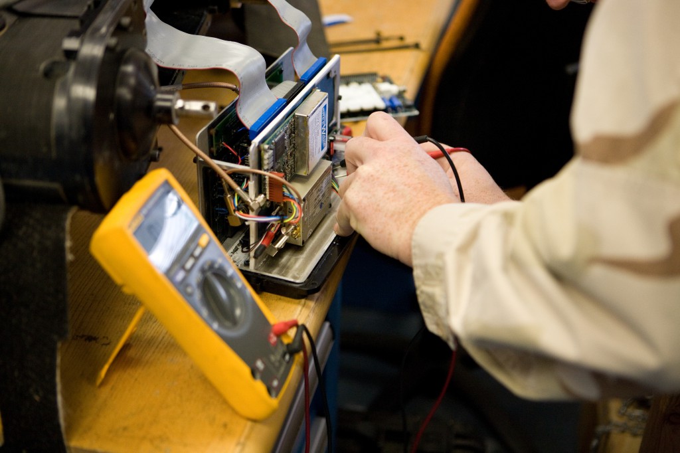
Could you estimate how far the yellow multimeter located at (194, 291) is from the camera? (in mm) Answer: 644 millimetres
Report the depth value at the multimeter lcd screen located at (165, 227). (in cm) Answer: 64.5 centimetres
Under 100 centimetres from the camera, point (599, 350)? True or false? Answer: true
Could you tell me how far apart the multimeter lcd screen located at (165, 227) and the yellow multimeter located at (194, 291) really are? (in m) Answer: 0.050 metres
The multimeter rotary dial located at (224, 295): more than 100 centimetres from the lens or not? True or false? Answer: false
